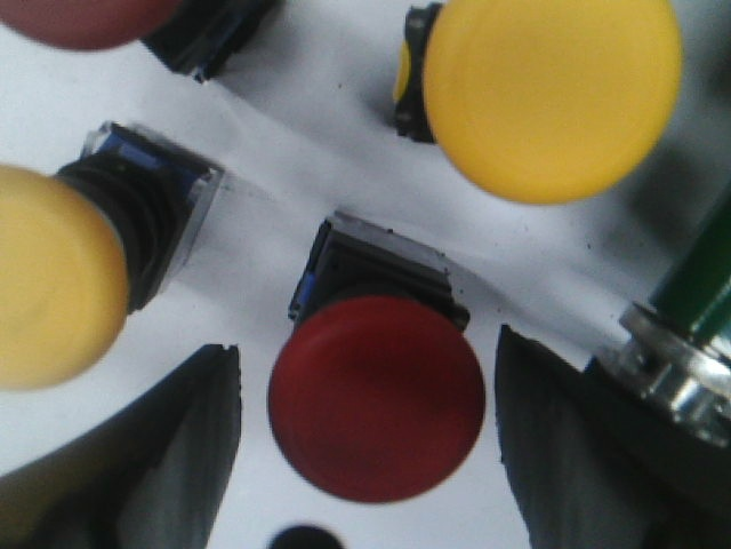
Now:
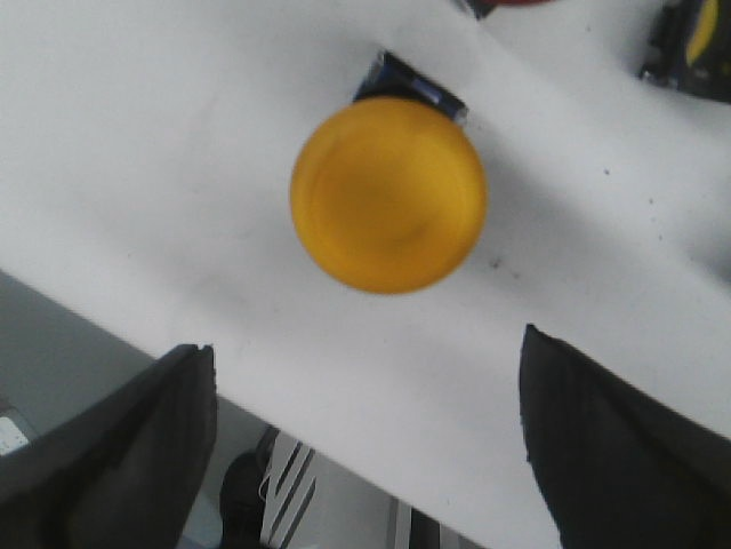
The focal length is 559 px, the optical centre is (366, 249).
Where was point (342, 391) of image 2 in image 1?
hidden
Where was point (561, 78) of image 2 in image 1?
[323, 137]
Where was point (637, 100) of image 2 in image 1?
[405, 153]
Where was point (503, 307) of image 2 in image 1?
hidden
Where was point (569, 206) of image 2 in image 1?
hidden
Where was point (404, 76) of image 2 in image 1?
[125, 144]
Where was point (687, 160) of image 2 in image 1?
[469, 210]
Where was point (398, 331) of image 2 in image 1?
hidden
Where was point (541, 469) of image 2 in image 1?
on the gripper
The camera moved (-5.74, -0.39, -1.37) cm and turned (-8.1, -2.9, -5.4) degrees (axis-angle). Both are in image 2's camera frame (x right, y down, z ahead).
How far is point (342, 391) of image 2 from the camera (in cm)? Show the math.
Match in image 1: hidden, so can't triangulate
Depth by eye ~ 21.3 cm
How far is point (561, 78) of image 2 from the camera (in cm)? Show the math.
Match in image 1: (323, 137)
Lens distortion: small
Without the rotation = (323, 137) rotated by (8.1, 2.9, 5.4) degrees = (365, 50)
Disparity in x = 365 - 561 = -196 px
Pixels from centre = 365 - 366 = -1 px
Depth = (focal length * move right - pixels from centre * move ahead) / disparity = (559 * (-5.74) - (-1) * (-1.37)) / (-196) = (-3208.66 - 1.37) / (-196) = -3210.03 / (-196) = 16.4 cm
